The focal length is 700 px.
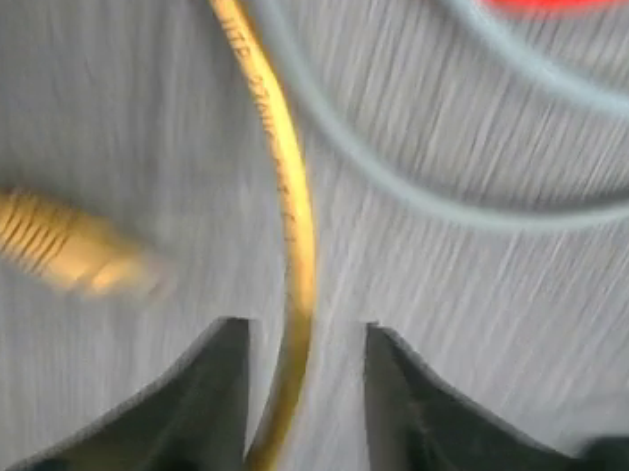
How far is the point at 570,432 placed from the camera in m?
0.285

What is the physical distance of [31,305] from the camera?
0.580ft

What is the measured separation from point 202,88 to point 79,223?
4.3cm

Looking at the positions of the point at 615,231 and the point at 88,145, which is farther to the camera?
the point at 615,231

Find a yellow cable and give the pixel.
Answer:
(285, 198)

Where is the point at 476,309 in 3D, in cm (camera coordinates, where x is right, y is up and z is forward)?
(5.1, -2.4, 22.2)

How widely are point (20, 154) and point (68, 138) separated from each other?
0.011 m

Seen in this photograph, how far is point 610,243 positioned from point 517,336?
43 mm

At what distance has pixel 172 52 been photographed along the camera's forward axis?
0.481 ft

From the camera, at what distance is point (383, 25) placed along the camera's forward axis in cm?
15.5

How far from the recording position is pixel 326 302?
0.203 meters

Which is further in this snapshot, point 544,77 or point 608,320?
point 608,320

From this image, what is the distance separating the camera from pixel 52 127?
150 millimetres

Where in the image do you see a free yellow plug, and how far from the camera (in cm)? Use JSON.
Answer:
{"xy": [52, 239], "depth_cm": 16.0}

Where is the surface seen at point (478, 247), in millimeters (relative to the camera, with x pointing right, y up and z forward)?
(48, -3, 205)

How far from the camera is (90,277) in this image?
169mm

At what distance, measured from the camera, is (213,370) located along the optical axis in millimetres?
111

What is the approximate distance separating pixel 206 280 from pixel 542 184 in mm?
97

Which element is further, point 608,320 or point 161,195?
point 608,320
